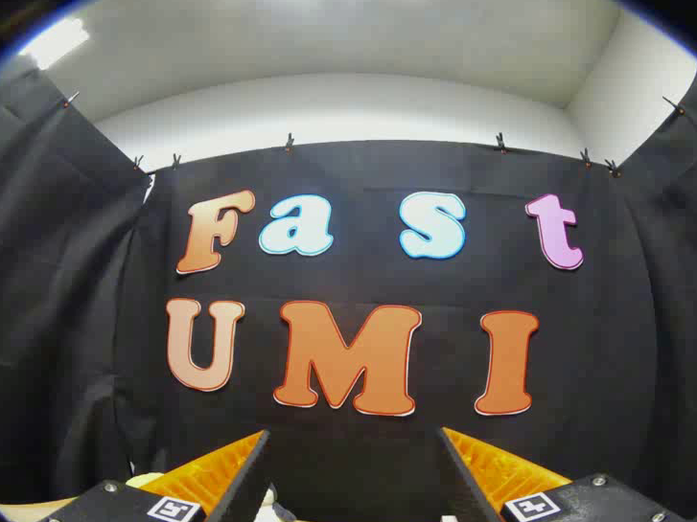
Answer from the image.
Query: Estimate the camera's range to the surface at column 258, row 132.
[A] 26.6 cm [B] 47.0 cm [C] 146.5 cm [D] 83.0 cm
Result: [C] 146.5 cm
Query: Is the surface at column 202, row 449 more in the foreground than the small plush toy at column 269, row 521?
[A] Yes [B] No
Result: [B] No
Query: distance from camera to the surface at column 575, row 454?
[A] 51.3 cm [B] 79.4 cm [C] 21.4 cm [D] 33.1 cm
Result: [A] 51.3 cm
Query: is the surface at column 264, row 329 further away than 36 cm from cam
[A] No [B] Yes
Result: [B] Yes
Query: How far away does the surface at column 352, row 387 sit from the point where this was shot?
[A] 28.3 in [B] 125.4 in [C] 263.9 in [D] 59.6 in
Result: [A] 28.3 in
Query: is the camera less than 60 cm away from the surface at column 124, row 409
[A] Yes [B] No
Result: [B] No
